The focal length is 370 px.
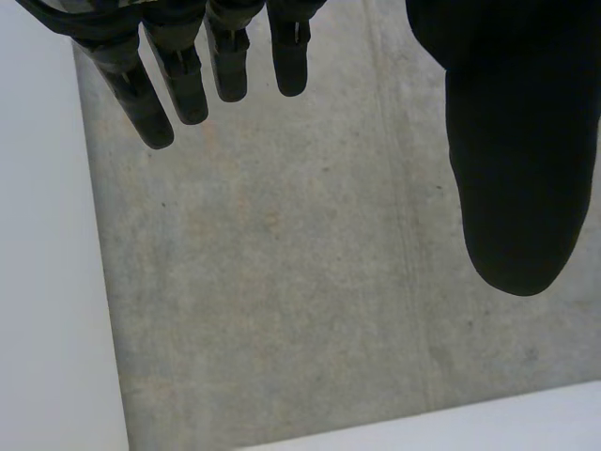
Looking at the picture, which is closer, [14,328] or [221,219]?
[14,328]

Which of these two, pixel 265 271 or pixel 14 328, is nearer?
pixel 14 328

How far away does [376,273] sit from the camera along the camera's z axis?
0.703 metres

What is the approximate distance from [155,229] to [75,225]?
0.418 ft

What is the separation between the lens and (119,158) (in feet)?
2.211

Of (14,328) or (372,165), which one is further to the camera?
(372,165)

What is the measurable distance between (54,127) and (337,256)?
1.733ft

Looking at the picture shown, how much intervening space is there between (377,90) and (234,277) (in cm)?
45.0

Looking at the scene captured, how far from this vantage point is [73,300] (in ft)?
1.896

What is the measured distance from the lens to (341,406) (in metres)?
0.694

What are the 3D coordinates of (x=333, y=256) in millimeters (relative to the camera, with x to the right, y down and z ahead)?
(61, 54, 699)

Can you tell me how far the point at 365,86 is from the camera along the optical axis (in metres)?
0.707

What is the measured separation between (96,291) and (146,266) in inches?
3.63

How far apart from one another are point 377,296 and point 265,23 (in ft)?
1.845

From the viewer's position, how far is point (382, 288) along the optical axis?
27.71 inches

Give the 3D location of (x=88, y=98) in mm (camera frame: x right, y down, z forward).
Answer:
(-390, -240, 671)

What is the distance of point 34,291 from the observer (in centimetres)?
50.0

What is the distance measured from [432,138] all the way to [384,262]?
0.849 ft

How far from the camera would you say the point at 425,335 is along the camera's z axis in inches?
27.84

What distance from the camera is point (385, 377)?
70.1 centimetres

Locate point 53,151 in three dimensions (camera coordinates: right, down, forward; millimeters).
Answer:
(-397, -123, 583)
